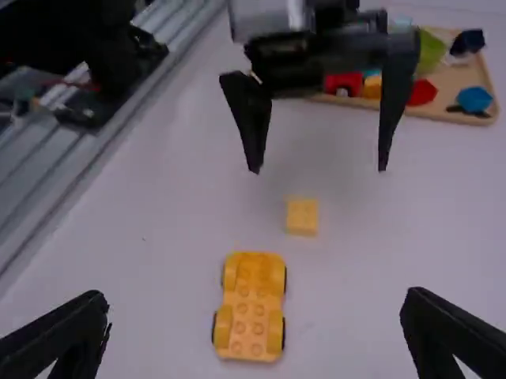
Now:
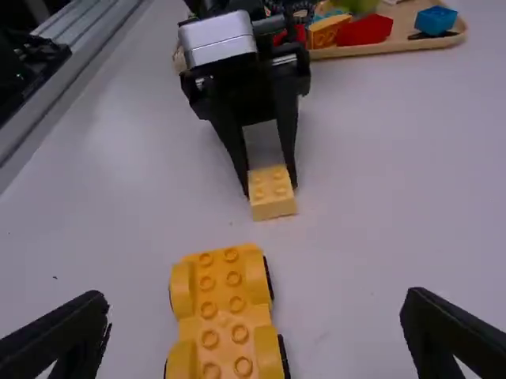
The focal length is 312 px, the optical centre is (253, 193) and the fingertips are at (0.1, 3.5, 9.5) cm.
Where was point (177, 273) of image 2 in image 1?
[230, 261]
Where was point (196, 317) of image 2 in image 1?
[235, 292]
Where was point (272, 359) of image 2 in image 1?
[276, 330]
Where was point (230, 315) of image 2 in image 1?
[256, 297]
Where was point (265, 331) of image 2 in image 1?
[275, 313]
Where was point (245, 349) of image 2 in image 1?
[261, 319]
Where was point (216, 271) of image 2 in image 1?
[252, 266]
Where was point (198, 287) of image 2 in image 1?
[240, 274]
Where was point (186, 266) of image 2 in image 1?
[237, 258]
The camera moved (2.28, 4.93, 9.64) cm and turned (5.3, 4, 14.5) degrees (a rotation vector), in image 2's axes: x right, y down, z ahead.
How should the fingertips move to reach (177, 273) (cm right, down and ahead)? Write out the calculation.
In image 1: (230, 261)
Lens distortion: small
With the camera's turn undone = (230, 261) rotated by (-5.3, -4, -14.5) degrees = (229, 299)
Shift in x = 229 − 177 = 52 px
Pixels from centre = 229 − 253 = -24 px
Depth = (focal length × move right − pixels from centre × move ahead) / shift = (312 × 2.28 − (-24) × 9.64) / 52 = (711.36 − (-231.36)) / 52 = 942.72 / 52 = 18.1 cm
Right of the camera = (x − centre x) × depth / focal length = (177 − 253) × 18.1 / 312 = -4.4 cm
Down from the camera = (y − centre y) × depth / focal length = (273 − 193) × 18.1 / 312 = 4.6 cm
From the fingertips = (right, down, depth) − fingertips = (-4.4, 4.6, 18.1) − (0.1, 3.5, 9.5) = (-4.5, 1.1, 8.6) cm
Between the fingers? no
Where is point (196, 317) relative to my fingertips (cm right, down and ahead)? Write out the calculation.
In image 1: (235, 292)
Lens distortion: small
With the camera's turn undone = (235, 292) rotated by (-5.3, -4, -14.5) degrees = (242, 329)
Shift in x = 242 − 196 = 46 px
Pixels from centre = 242 − 253 = -11 px
Depth = (focal length × move right − pixels from centre × move ahead) / shift = (312 × 2.28 − (-11) × 9.64) / 46 = (711.36 − (-106.04)) / 46 = 817.4 / 46 = 17.8 cm
Right of the camera = (x − centre x) × depth / focal length = (196 − 253) × 17.8 / 312 = -3.3 cm
Down from the camera = (y − centre y) × depth / focal length = (317 − 193) × 17.8 / 312 = 7.1 cm
From the fingertips = (right, down, depth) − fingertips = (-3.3, 7.1, 17.8) − (0.1, 3.5, 9.5) = (-3.4, 3.6, 8.3) cm
Between the fingers? no
